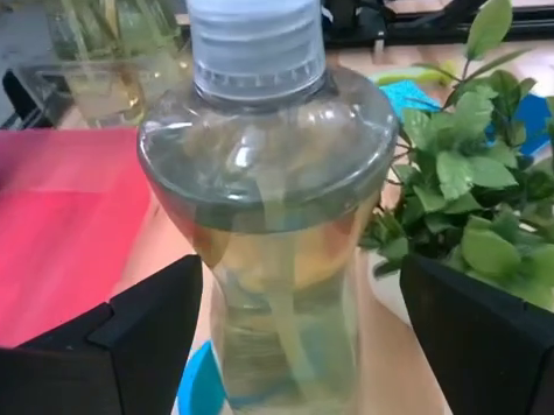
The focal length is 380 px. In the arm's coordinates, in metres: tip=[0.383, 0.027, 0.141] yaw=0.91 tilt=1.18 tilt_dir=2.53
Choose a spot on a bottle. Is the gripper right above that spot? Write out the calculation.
Bottle: at (116, 32)
Where the gripper would land: below the picture
Offset right in the picture ≈ -0.174 m
Offset up in the picture ≈ 0.346 m
Picture right, in the arm's axes = (cos(yaw), sin(yaw)) = (cos(0.91), sin(0.91)) = (0.614, 0.790)
Picture up, in the arm's axes = (-sin(yaw), cos(yaw)) = (-0.790, 0.614)
Move = offset right · picture right + offset up · picture up = -0.174 · (0.614, 0.790) + 0.346 · (-0.790, 0.614) = (-0.380, 0.075) m
New position = tip + move = (0.383, 0.027) + (-0.380, 0.075) = (0.003, 0.102) m
Distance to move = √((-0.380)² + 0.075²) = 0.387 m
Lined up (within 0.02 m)? 0.387 ≥ 0.02, so no
